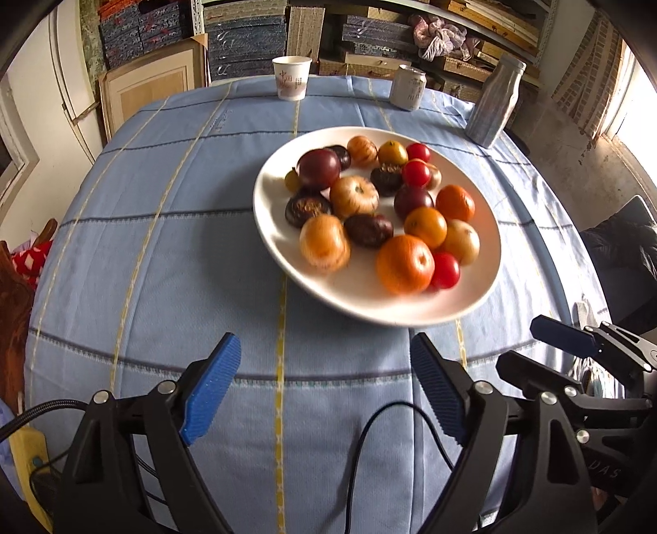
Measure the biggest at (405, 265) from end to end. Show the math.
Physical size ≈ 4.5 cm
Endpoints: (405, 234), (405, 294)
Apparent size = 294 - 234 = 60 px
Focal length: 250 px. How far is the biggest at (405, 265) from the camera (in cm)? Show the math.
Distance from the camera = focal length × physical size / apparent size = 250 × 4.5 / 60 = 18.8 cm
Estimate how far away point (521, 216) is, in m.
0.293
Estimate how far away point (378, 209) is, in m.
0.254
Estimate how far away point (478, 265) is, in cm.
21.8
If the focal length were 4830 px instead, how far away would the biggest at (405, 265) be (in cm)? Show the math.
Distance from the camera = focal length × physical size / apparent size = 4830 × 4.5 / 60 = 362.2 cm
